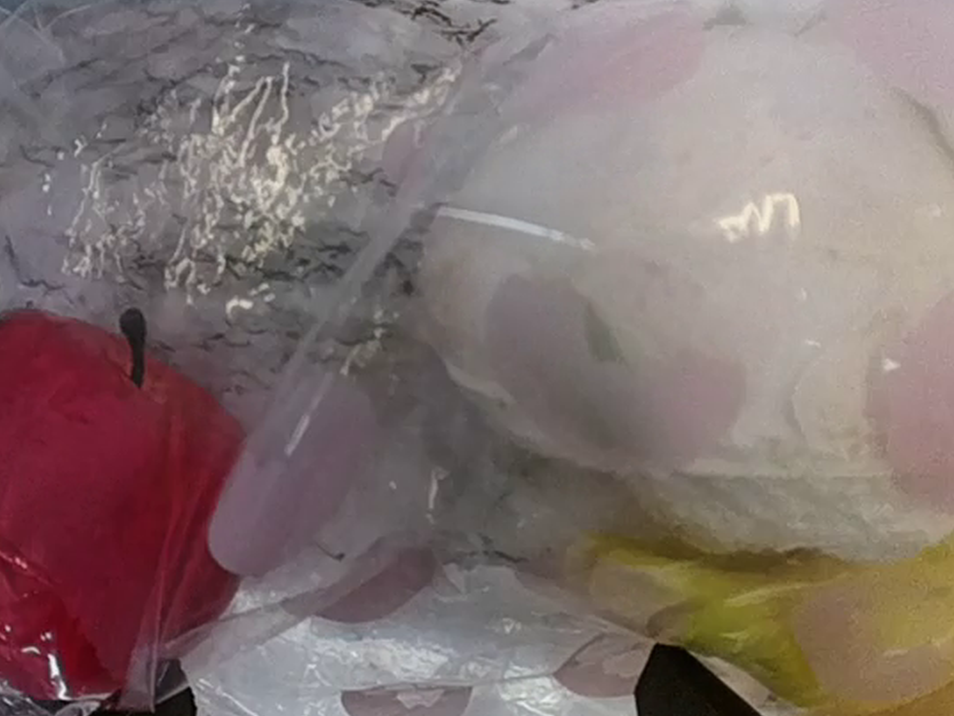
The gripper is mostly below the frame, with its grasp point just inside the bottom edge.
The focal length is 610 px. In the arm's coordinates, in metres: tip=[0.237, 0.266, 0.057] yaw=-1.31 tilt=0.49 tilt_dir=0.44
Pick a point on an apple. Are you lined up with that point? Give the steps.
Apple: at (64, 477)
Where the gripper would land: (432, 601)
Error right in the picture ~ -0.049 m
Error up in the picture ~ 0.038 m
Picture right, in the arm's axes = (cos(yaw), sin(yaw)) = (cos(-1.31), sin(-1.31)) = (0.258, -0.966)
Picture up, in the arm's axes = (-sin(yaw), cos(yaw)) = (0.966, 0.258)
Move = error right * picture right + error up * picture up = -0.049 * (0.258, -0.966) + 0.038 * (0.966, 0.258) = (0.024, 0.057) m
Target = tip + move = (0.237, 0.266) + (0.024, 0.057) = (0.261, 0.323) m
Distance to move = sqrt(0.024**2 + 0.057**2) = 0.062 m
Lined up (within 0.02 m)? 0.062 >= 0.02, so no
